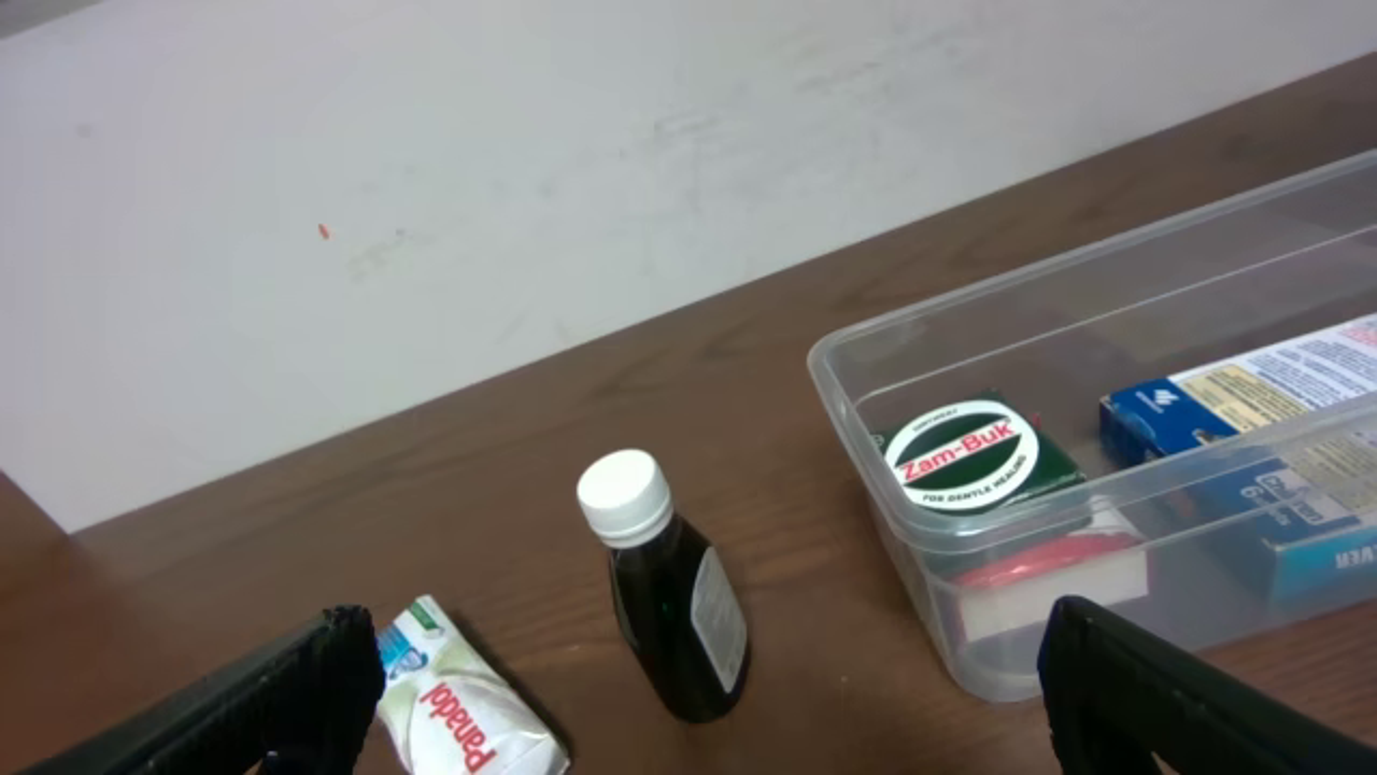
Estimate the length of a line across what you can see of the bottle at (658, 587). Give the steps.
True span ≈ 4.3 cm
Endpoints: (615, 607), (718, 561)
Span in pixels = sqrt((718 - 615)^2 + (607 - 561)^2) = 113 px
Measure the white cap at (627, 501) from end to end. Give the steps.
True span ≈ 3.3 cm
Endpoints: (605, 456), (646, 539)
Span in pixels = sqrt((646 - 605)^2 + (539 - 456)^2) = 93 px
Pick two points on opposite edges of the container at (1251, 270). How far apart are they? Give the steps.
True span ≈ 15.9 cm
Endpoints: (1087, 246), (1219, 642)
Span in pixels = sqrt((1219 - 1087)^2 + (642 - 246)^2) = 417 px
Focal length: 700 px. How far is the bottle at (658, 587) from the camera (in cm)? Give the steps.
Distance = focal length * true span / span in pixels = 700 * 4.3 / 113 = 26.6 cm
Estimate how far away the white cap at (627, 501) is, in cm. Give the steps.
Distance = focal length * true span / span in pixels = 700 * 3.3 / 93 = 24.8 cm
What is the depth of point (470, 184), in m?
0.549
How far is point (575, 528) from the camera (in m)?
0.413
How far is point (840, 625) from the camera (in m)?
0.299
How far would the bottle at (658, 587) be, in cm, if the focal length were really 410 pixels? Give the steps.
Distance = focal length * true span / span in pixels = 410 * 4.3 / 113 = 15.6 cm
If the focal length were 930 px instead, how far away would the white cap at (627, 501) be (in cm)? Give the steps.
Distance = focal length * true span / span in pixels = 930 * 3.3 / 93 = 33.0 cm
